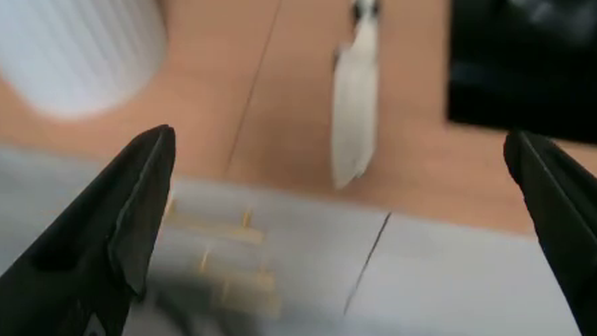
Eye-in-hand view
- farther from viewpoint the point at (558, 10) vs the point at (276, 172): the point at (558, 10)
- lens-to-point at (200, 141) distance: 14.5 inches
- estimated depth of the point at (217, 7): 16.9 inches
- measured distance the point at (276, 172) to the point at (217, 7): 7.4 inches
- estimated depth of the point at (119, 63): 15.2 inches
